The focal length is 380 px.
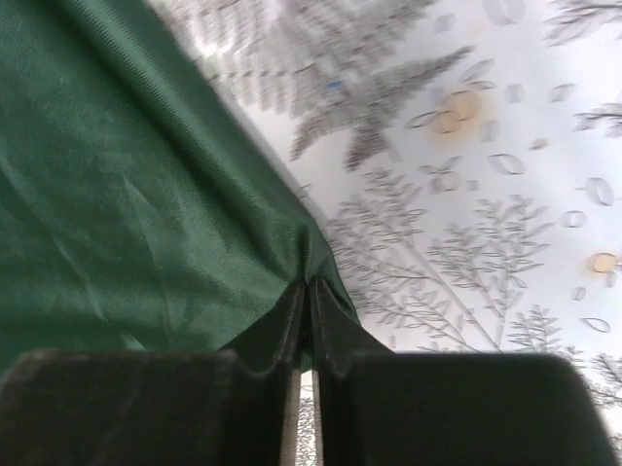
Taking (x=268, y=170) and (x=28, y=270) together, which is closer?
(x=268, y=170)

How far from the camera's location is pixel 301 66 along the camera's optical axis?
0.115 meters

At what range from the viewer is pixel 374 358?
0.110 ft

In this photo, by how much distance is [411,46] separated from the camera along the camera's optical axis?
0.358ft

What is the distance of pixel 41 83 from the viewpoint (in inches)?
4.96

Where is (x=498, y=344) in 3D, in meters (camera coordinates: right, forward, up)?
(0.079, 0.158, -0.047)

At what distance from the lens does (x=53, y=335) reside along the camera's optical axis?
0.183 meters

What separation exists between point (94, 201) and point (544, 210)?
16.3 centimetres

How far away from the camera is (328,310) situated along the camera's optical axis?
106 millimetres

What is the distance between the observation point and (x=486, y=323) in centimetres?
15.4

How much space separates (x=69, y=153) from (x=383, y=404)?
14.8cm

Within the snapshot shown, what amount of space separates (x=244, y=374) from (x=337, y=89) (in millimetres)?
100

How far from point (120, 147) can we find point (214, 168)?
3.5 cm

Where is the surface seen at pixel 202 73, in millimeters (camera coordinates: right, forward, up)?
(-34, 120, 50)

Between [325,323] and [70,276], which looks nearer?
[325,323]

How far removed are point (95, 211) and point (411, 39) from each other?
12.8 cm

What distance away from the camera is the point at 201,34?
4.50 inches

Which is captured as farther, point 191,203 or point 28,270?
point 28,270

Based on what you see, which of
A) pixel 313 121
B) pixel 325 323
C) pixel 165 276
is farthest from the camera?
pixel 165 276

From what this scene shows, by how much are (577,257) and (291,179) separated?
0.105 metres

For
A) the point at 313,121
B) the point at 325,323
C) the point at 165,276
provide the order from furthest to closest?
the point at 165,276 → the point at 313,121 → the point at 325,323

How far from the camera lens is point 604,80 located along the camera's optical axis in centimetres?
10.7

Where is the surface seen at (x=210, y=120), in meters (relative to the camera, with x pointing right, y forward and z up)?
(-0.032, 0.124, 0.037)
